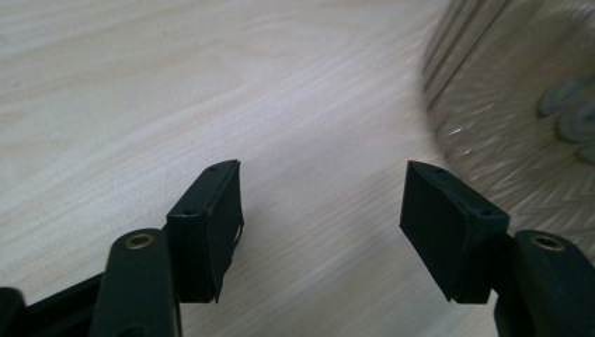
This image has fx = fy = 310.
Looking through the camera, the surface at [458, 135] is about 13.1 cm away.
Looking through the camera, the surface at [400, 246] is about 11.7 cm away.
Looking through the camera, the surface at [359, 129] is about 13.5 cm away.
